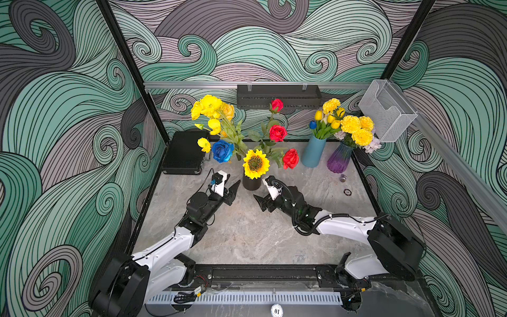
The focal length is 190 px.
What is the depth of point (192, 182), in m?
1.04
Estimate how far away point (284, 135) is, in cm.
64.1
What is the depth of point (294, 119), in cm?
116.9
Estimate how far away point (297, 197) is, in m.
0.63
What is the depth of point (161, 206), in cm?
95.2
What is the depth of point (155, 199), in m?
0.97
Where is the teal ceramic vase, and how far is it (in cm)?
(312, 155), 102.4 cm
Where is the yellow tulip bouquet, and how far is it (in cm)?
(322, 127), 89.3 cm
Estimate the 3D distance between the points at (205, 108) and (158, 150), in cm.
73.7
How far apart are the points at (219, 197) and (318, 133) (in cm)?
55.7
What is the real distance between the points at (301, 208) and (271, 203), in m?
0.13
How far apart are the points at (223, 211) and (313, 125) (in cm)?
59.1
